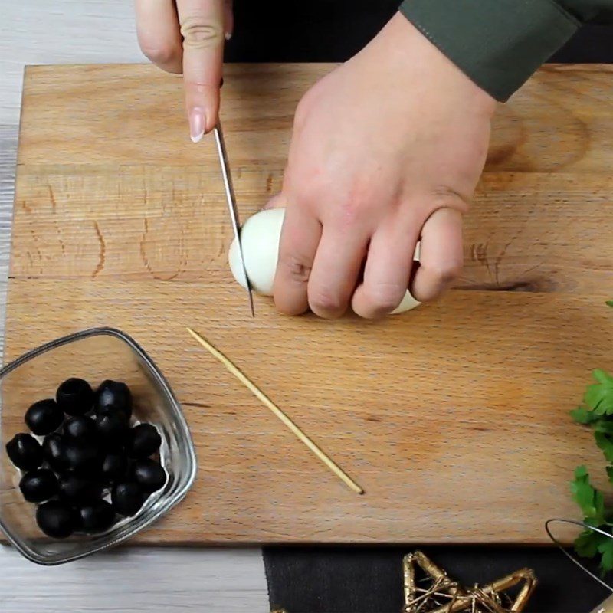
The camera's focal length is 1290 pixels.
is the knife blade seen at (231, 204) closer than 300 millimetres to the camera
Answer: nope
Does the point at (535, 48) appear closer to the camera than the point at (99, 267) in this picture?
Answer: yep
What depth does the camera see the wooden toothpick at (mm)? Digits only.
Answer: 581
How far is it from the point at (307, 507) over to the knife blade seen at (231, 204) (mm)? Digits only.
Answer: 142
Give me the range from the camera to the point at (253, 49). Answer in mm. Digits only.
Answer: 653
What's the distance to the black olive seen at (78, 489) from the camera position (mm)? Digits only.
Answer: 554
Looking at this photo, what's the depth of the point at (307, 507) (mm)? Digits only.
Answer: 573
